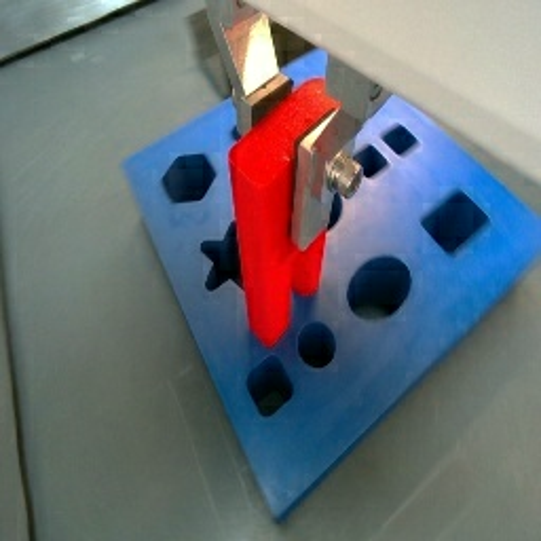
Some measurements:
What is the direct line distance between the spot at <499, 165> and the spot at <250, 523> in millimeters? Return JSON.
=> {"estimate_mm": 325}
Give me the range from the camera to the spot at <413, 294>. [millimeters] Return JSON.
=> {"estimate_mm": 207}
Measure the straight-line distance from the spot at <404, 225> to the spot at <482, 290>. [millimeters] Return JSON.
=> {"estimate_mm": 57}
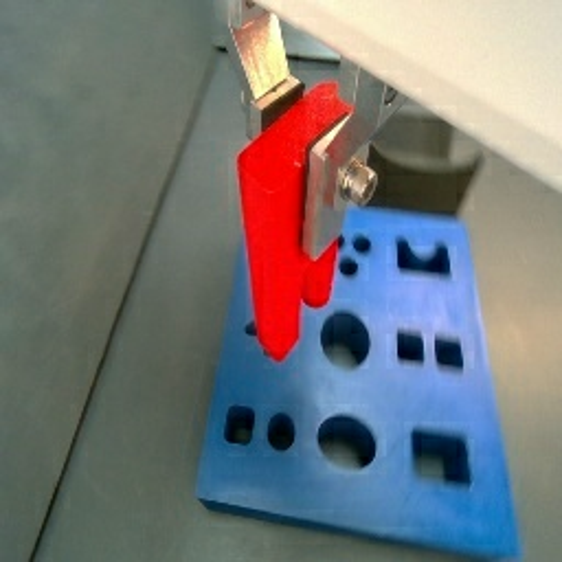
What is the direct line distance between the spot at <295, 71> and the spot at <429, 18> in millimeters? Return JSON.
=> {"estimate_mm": 537}
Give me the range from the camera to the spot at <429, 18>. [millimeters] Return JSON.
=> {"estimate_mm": 67}
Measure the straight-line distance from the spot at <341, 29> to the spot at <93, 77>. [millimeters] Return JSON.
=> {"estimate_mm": 402}
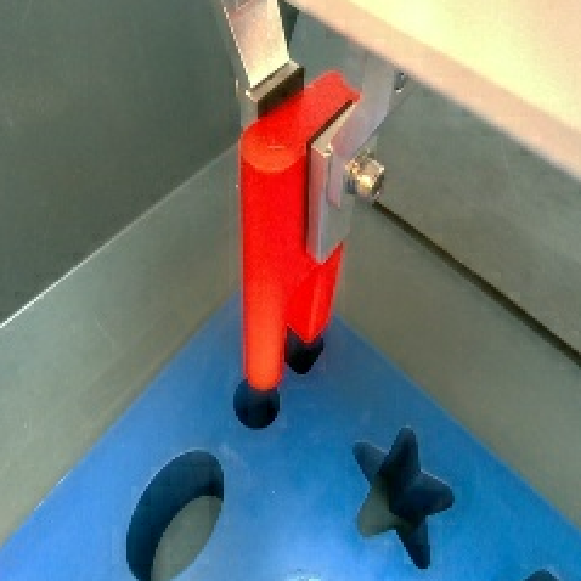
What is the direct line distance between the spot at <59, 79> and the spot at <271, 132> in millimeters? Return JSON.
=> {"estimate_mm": 193}
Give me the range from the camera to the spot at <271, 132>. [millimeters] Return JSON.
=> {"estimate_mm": 121}
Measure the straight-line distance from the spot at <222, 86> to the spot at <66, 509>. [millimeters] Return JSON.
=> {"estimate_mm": 272}
